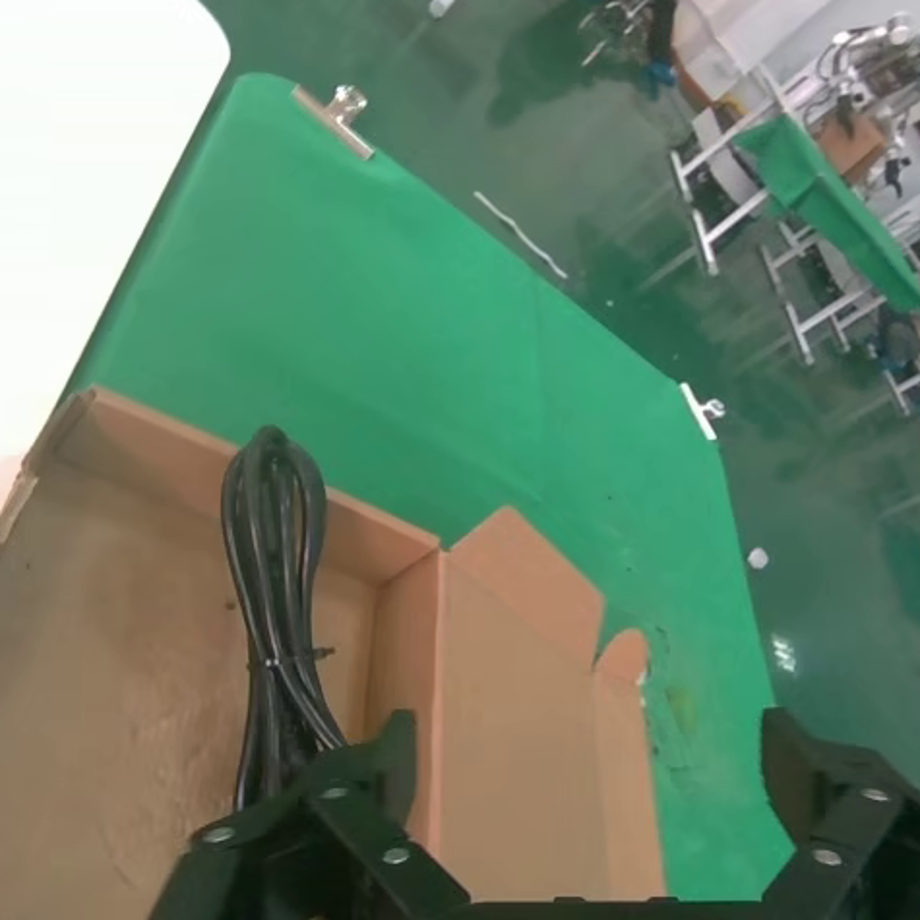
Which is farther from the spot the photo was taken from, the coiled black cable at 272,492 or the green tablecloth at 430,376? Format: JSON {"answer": "green tablecloth"}
